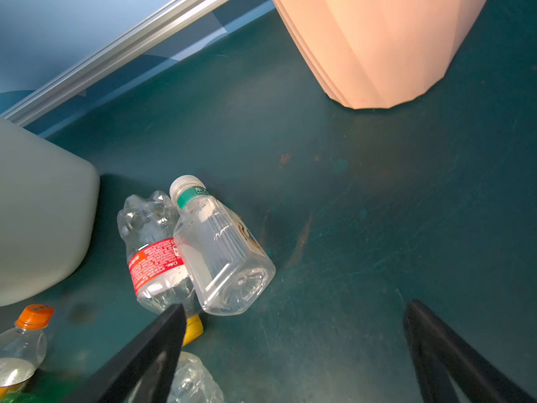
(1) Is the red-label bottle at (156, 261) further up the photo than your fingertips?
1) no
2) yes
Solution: 2) yes
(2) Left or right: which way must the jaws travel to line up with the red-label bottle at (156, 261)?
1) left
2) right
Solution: 1) left
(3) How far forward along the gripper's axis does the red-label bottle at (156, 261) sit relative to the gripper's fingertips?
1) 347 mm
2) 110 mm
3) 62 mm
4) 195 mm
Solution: 2) 110 mm
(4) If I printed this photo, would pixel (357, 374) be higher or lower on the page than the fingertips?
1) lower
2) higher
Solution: 1) lower
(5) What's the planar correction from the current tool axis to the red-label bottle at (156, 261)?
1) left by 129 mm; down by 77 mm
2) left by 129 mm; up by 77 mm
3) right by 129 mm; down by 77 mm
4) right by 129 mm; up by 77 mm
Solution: 1) left by 129 mm; down by 77 mm
